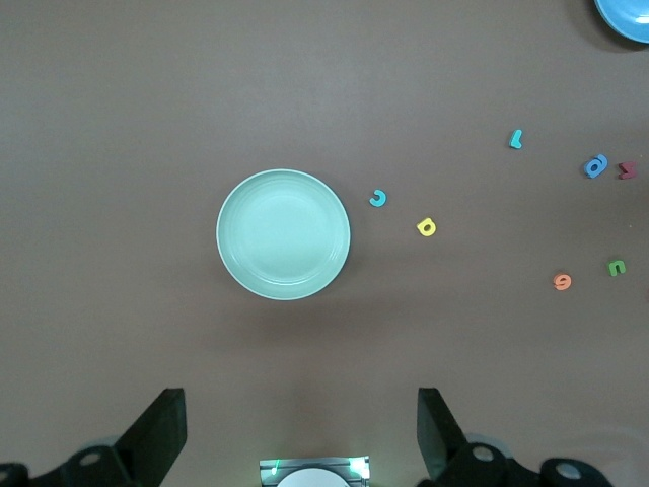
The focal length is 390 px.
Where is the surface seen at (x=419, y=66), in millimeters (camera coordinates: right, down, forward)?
(130, -258, 556)

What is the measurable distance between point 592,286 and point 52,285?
869mm

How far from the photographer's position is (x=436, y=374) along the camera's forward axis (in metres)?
0.663

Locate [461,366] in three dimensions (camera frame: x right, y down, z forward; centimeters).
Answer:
(22.6, 20.0, 66.0)

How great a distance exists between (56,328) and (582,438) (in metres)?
0.924

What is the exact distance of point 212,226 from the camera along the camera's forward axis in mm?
603

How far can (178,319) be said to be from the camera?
63.6 centimetres

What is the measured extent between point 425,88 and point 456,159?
113mm

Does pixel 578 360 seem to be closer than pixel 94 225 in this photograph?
No

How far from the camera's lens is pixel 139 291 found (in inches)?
24.59

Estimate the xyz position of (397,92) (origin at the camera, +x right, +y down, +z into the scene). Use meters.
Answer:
(0.100, -0.223, 0.563)

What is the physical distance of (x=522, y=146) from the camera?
1.910ft

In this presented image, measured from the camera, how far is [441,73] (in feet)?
1.831

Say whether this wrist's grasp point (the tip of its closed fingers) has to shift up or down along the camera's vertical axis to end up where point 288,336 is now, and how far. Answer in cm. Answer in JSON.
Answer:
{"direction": "down", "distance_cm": 8.2}

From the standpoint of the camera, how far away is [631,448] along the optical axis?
27.57 inches

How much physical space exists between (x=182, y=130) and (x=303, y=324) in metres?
0.349

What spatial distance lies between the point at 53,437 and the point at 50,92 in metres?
0.573

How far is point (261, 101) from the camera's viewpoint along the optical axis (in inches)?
22.19

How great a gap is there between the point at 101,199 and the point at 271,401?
1.389ft

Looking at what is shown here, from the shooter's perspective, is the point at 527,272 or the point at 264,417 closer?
the point at 527,272

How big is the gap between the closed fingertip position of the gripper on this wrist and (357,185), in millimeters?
459

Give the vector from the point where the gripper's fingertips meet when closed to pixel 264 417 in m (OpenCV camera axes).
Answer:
(-0.099, 0.231, 0.513)

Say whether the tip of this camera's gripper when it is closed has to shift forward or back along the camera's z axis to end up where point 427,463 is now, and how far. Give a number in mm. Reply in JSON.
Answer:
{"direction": "back", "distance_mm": 31}

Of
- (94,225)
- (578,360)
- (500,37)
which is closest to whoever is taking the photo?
(500,37)

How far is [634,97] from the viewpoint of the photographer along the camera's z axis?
1.865 feet

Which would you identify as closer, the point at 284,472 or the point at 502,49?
the point at 502,49

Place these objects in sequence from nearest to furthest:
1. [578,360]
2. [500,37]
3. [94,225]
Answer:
[500,37] < [94,225] < [578,360]
